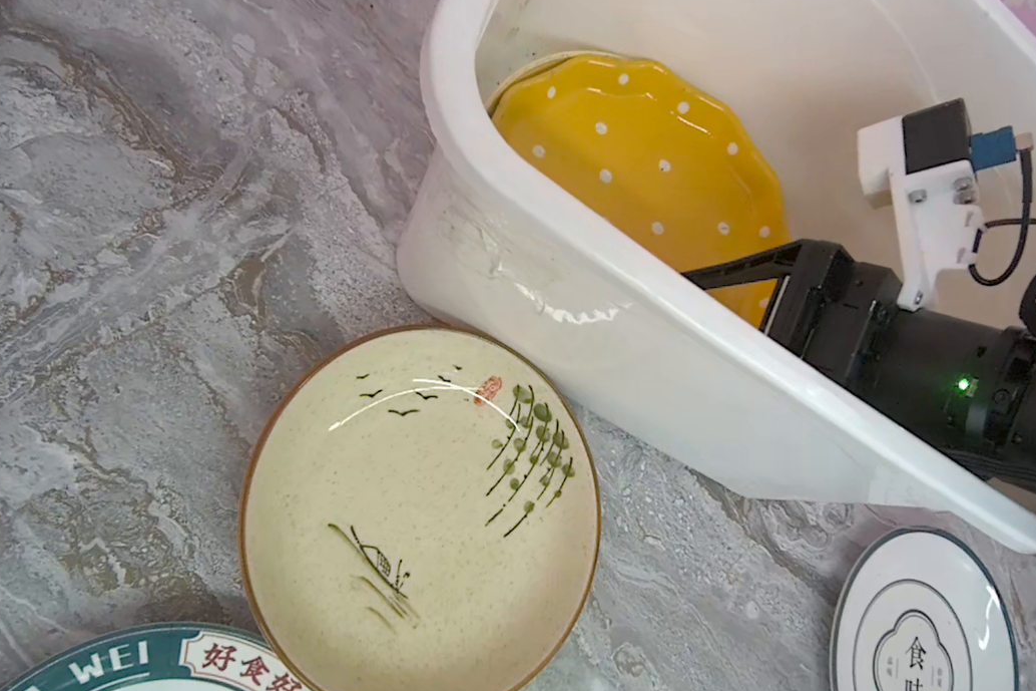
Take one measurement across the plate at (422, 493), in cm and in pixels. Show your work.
Real size ≈ 17.6 cm
Opposite edges: (241, 525), (598, 525)
Size in pixels = 598 − 241 = 357 px
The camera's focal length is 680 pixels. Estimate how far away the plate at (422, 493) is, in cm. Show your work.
Distance from the camera = focal length × real size / size in pixels = 680 × 17.6 / 357 = 33.5 cm
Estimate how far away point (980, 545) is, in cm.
52.7
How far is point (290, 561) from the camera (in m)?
0.318
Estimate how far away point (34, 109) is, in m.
0.314
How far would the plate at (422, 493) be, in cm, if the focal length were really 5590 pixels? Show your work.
Distance from the camera = focal length × real size / size in pixels = 5590 × 17.6 / 357 = 275.6 cm
